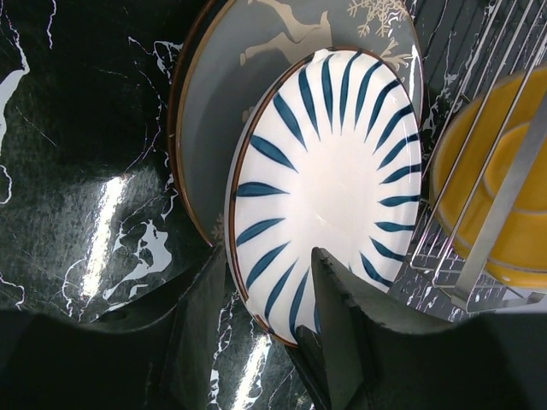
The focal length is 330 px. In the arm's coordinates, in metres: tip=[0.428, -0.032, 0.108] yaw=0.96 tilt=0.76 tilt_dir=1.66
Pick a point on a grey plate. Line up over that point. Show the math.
Grey plate: pixel (255, 38)
Where the gripper would land: (232, 224)
Error right in the image ~ 0.035 m
Error up in the image ~ 0.091 m
Image right, in the arm's axes = (cos(yaw), sin(yaw)) = (cos(0.96), sin(0.96)) = (0.574, 0.819)
Image up, in the arm's axes = (-sin(yaw), cos(yaw)) = (-0.819, 0.574)
Move = error right * image right + error up * image up = 0.035 * (0.574, 0.819) + 0.091 * (-0.819, 0.574) = (-0.054, 0.081) m
Target = tip + move = (0.428, -0.032) + (-0.054, 0.081) = (0.374, 0.049) m
Distance to move = sqrt((-0.054)**2 + 0.081**2) = 0.097 m
Lined up to begin with (within 0.02 m)? 0.097 >= 0.02, so no
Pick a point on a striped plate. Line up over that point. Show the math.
Striped plate: pixel (326, 175)
Where the gripper would land: (232, 224)
Error right in the image ~ 0.082 m
Error up in the image ~ 0.008 m
Image right, in the arm's axes = (cos(yaw), sin(yaw)) = (cos(0.96), sin(0.96)) = (0.574, 0.819)
Image up, in the arm's axes = (-sin(yaw), cos(yaw)) = (-0.819, 0.574)
Move = error right * image right + error up * image up = 0.082 * (0.574, 0.819) + 0.008 * (-0.819, 0.574) = (0.041, 0.072) m
Target = tip + move = (0.428, -0.032) + (0.041, 0.072) = (0.469, 0.040) m
Distance to move = sqrt(0.041**2 + 0.072**2) = 0.083 m
Lined up to begin with (within 0.02 m)? 0.083 >= 0.02, so no
